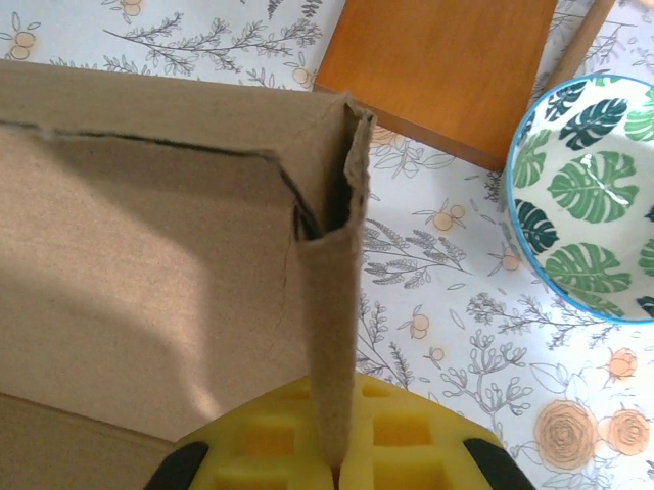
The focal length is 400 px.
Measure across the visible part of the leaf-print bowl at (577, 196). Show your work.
Physical span ≈ 11.1 cm
Edges: (577, 79), (577, 306)
Span in pixels = 306 - 79 = 227 px
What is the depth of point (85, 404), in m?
0.156
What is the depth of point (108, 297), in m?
0.119
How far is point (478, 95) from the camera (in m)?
0.228
